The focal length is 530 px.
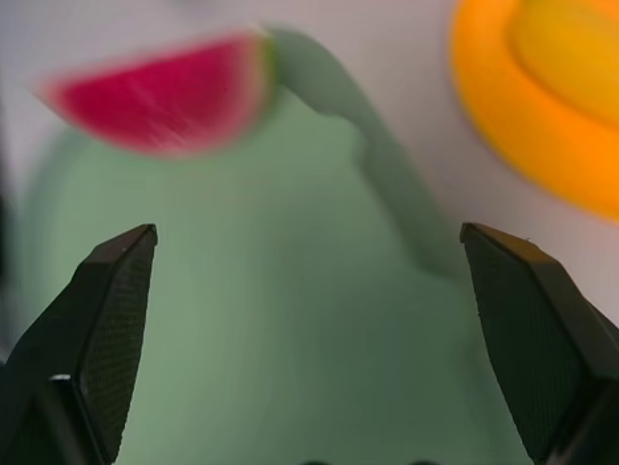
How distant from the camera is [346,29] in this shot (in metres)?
0.287

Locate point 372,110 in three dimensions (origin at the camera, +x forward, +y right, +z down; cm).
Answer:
(26.2, 3.1, -6.1)

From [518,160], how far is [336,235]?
0.272 feet

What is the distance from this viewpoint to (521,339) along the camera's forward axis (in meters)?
0.102

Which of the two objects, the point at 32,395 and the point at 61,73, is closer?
the point at 32,395

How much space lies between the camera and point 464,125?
0.807 feet

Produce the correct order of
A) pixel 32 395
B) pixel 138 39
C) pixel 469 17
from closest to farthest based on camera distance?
pixel 32 395 < pixel 469 17 < pixel 138 39

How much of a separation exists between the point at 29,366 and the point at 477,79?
0.727 ft

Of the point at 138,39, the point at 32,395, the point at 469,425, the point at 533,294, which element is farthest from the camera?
the point at 138,39

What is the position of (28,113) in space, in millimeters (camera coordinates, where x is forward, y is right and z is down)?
(321, -182, -77)

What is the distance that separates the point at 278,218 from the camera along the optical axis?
0.251 meters

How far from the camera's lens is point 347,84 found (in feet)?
0.893

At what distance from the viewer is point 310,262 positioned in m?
0.238

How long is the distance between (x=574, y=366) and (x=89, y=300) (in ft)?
0.263

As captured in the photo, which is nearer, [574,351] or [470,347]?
[574,351]

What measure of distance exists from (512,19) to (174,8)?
0.676 feet

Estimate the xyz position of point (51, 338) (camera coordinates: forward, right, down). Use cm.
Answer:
(8.2, -4.2, 1.7)

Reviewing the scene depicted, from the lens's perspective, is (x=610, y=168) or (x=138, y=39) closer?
(x=610, y=168)

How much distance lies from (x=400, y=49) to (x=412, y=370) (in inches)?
6.36

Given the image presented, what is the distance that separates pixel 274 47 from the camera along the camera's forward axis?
0.966 ft

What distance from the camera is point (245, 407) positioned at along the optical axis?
8.64 inches

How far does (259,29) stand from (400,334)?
0.195m

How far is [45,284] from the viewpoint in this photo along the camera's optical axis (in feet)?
0.872
